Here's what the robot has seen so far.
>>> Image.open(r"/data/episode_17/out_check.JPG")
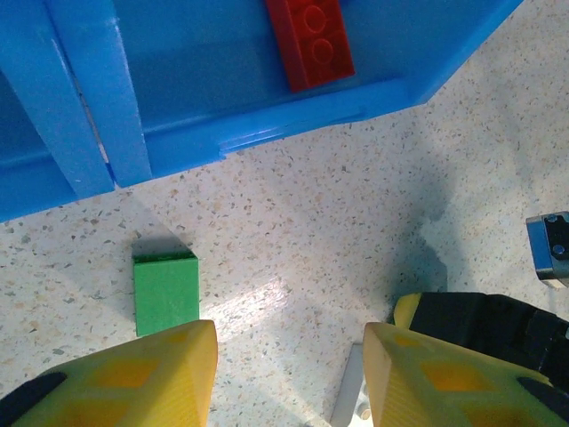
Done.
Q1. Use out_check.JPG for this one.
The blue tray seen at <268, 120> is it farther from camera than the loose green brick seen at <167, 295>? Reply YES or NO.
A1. NO

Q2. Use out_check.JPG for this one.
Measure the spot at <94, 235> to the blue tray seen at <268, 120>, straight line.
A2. 0.103 meters

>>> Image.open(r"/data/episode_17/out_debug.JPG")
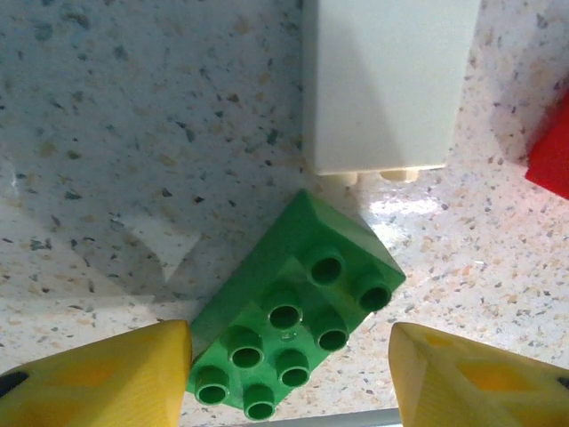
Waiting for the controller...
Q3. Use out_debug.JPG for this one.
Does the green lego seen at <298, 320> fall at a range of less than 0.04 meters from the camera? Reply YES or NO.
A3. NO

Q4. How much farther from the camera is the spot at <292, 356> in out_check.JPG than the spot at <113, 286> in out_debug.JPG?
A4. 0.134 meters

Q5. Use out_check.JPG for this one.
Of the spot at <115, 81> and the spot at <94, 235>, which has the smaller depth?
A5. the spot at <115, 81>

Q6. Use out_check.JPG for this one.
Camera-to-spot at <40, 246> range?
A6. 0.160 meters

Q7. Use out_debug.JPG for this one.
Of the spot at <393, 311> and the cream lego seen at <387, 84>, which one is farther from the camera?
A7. the spot at <393, 311>

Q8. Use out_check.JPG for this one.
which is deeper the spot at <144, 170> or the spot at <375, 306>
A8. the spot at <375, 306>

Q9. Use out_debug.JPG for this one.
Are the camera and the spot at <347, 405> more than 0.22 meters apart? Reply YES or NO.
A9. NO

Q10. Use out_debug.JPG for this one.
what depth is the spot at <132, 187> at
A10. 0.088 meters

